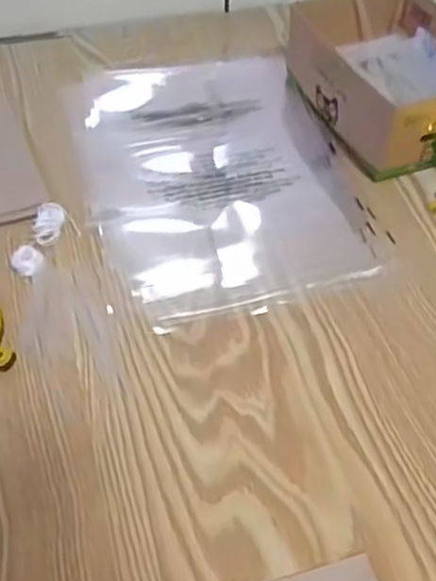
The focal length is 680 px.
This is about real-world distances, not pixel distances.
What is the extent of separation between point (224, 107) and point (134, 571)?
1.406 ft

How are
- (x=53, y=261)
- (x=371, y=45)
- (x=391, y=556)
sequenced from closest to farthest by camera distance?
(x=391, y=556) < (x=53, y=261) < (x=371, y=45)

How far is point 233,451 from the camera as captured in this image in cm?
39.4

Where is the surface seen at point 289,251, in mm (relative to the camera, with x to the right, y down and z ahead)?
(54, -29, 509)

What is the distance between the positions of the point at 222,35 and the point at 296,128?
212mm

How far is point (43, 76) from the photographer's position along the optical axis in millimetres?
670

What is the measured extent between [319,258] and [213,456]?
18.1cm

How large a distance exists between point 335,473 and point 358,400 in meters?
0.054

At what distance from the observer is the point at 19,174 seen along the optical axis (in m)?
0.569

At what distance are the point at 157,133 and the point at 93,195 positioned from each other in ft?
0.324

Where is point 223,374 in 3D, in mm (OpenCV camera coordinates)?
(3, 54, 432)

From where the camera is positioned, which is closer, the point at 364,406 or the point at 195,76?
the point at 364,406

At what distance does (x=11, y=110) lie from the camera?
2.034ft

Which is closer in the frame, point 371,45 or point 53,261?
point 53,261

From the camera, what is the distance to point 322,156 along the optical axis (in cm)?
58.5

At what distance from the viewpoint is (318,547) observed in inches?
13.99

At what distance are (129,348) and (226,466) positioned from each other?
107mm

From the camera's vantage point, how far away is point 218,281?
48.9cm

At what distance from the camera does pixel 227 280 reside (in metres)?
0.490

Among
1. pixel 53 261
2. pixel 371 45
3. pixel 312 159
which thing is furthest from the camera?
pixel 371 45

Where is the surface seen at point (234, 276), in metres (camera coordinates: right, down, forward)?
(0.012, -0.010, 0.493)

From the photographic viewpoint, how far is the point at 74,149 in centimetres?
59.1

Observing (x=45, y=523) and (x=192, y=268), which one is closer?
(x=45, y=523)
